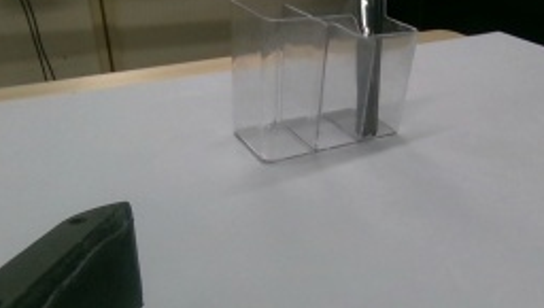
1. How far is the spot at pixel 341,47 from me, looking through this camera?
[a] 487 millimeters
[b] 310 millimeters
[b]
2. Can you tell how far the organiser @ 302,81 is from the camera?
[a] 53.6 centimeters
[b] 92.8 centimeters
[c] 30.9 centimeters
[c]
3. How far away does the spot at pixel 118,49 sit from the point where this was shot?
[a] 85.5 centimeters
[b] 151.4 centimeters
[b]
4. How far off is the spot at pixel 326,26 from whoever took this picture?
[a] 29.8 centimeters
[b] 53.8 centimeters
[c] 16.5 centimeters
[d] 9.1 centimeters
[a]
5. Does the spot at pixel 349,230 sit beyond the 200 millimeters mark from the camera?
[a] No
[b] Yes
[b]
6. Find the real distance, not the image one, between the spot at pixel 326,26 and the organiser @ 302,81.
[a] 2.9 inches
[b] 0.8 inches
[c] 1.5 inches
[c]
